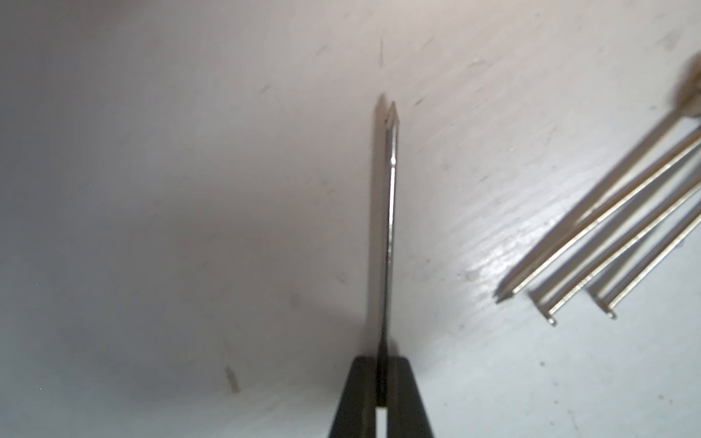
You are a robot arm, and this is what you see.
1. What's the additional depth of the spot at [6, 338] compared with the spot at [695, 192]?
1.0 inches more distance.
2. Along the viewing direction, how far away is the spot at [658, 222]?
About 2.8 inches from the camera.
3. How far is the held nail @ [389, 206] from me, looking through this camera?
Roughly 2.9 inches.
